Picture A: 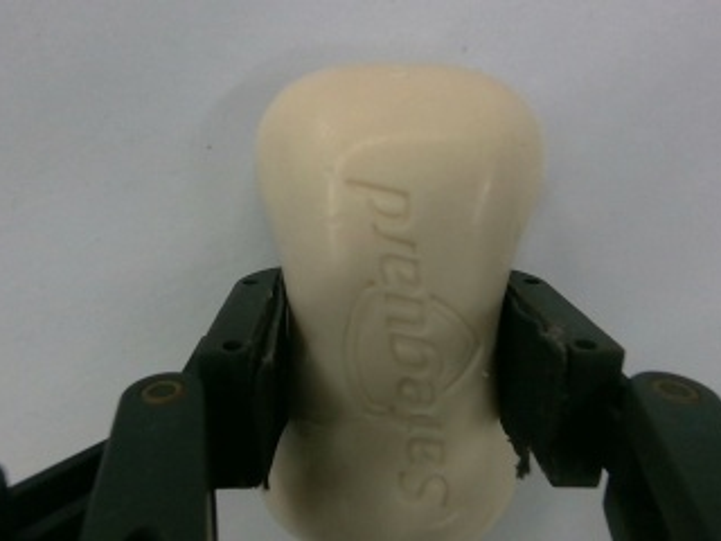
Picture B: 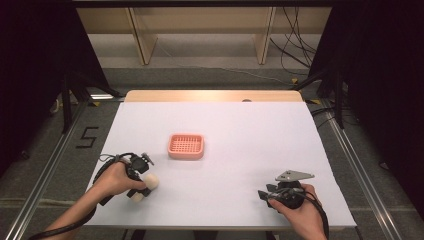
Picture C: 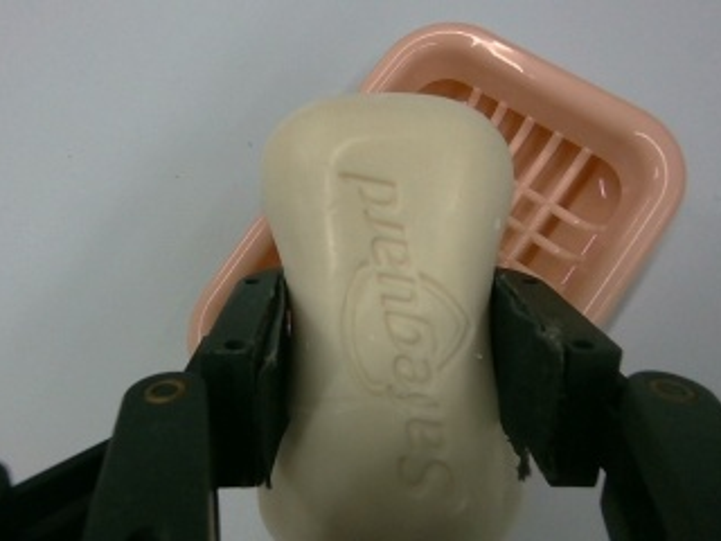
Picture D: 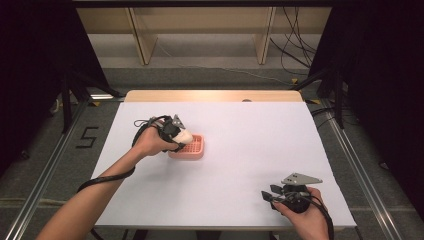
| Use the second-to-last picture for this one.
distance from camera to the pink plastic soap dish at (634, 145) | 12.1 cm |
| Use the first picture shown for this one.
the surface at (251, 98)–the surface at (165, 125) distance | 2.0 cm |
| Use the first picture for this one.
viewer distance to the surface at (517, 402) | 8.4 cm |
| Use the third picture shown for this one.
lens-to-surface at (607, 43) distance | 16.0 cm |
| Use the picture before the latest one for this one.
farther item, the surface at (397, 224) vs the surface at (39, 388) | The surface at (39, 388) |
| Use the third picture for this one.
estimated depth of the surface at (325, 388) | 8.3 cm |
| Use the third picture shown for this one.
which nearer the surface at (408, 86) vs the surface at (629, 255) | The surface at (629, 255) |
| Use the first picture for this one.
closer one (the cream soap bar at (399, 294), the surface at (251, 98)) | The cream soap bar at (399, 294) |
